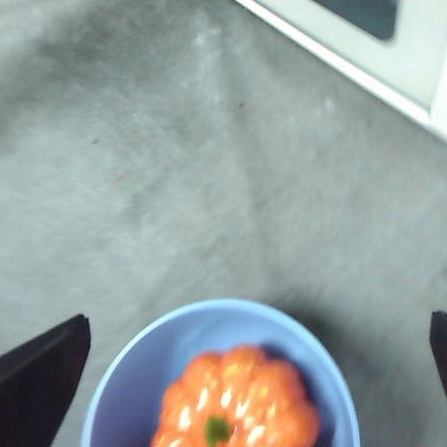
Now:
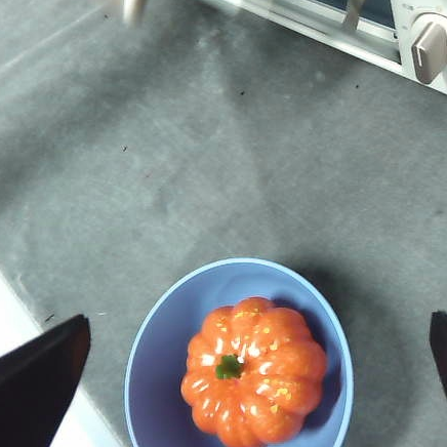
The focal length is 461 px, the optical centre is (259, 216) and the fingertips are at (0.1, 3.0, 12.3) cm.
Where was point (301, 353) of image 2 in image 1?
[301, 419]
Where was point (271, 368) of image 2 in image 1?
[266, 434]
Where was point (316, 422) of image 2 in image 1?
out of view
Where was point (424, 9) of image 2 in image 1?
out of view
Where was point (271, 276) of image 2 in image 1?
[263, 321]
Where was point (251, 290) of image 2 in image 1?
[238, 332]
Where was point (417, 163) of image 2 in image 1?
[427, 217]
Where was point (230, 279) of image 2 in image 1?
[215, 320]
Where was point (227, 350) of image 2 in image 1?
[215, 408]
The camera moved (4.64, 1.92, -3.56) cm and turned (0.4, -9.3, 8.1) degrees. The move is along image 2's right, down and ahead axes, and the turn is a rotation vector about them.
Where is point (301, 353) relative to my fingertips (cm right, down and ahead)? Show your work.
Match in image 1: (301, 419)
Lens distortion: small
Corrected for the turn = (301, 419) rotated by (-0.4, 9.3, -8.1) degrees = (408, 416)
Disparity in x = 408 - 301 = 107 px
Pixels from centre = 408 - 259 = 149 px
Depth = (focal length × move right - pixels from centre × move ahead) / disparity = (461 × 4.64 - 149 × (-3.56)) / 107 = (2139.04 - (-530.44)) / 107 = 2669.48 / 107 = 24.9 cm
Right of the camera = (x - centre x) × depth / focal length = (301 - 259) × 24.9 / 461 = 2.3 cm
Down from the camera = (y - centre y) × depth / focal length = (353 - 216) × 24.9 / 461 = 7.4 cm
Offset = (right, down, depth) - fingertips = (2.3, 7.4, 24.9) - (0.1, 3.0, 12.3) = (2.2, 4.4, 12.6) cm
Between the fingers? no
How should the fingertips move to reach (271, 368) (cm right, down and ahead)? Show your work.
Match in image 1: (266, 434)
Lens distortion: small
Corrected for the turn = (266, 434) rotated by (-0.4, 9.3, -8.1) degrees = (374, 434)
Disparity in x = 374 - 271 = 103 px
Pixels from centre = 374 - 259 = 115 px
Depth = (focal length × move right - pixels from centre × move ahead) / disparity = (461 × 4.64 - 115 × (-3.56)) / 103 = (2139.04 - (-409.4)) / 103 = 2548.44 / 103 = 24.7 cm
Right of the camera = (x - centre x) × depth / focal length = (271 - 259) × 24.7 / 461 = 0.6 cm
Down from the camera = (y - centre y) × depth / focal length = (368 - 216) × 24.7 / 461 = 8.1 cm
Offset = (right, down, depth) - fingertips = (0.6, 8.1, 24.7) - (0.1, 3.0, 12.3) = (0.5, 5.1, 12.4) cm
Between the fingers? no
